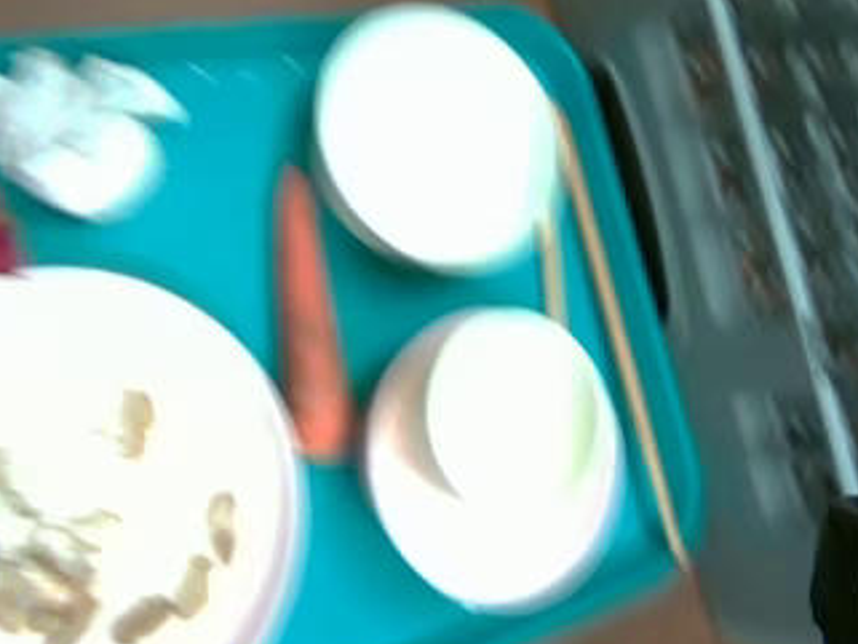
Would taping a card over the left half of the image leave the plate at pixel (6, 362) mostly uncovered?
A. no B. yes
A. no
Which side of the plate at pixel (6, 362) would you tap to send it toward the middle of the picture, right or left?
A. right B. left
B. left
